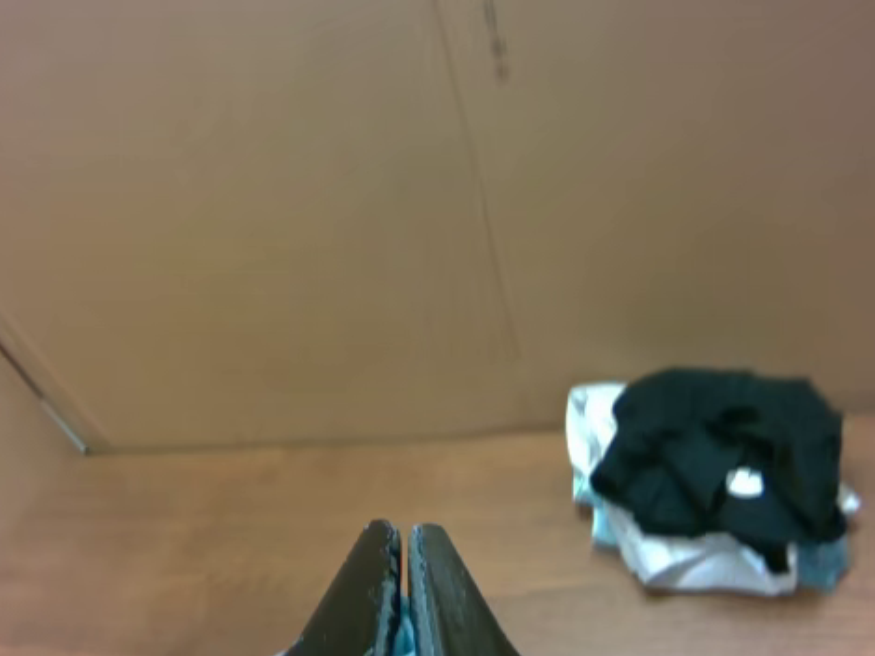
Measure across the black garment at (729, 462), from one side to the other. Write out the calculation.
Actual span ≈ 17.5 cm
Opposite edges: (709, 531), (755, 376)
Apparent span = √((755 − 709)² + (531 − 376)²) = 162 px
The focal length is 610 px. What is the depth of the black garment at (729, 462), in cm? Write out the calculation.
Depth = focal length × actual span ÷ apparent span = 610 × 17.5 ÷ 162 = 65.9 cm
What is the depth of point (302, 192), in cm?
72.7
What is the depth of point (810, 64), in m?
0.555
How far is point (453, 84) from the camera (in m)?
0.617
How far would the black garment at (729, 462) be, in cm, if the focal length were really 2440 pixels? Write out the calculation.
Depth = focal length × actual span ÷ apparent span = 2440 × 17.5 ÷ 162 = 263.6 cm
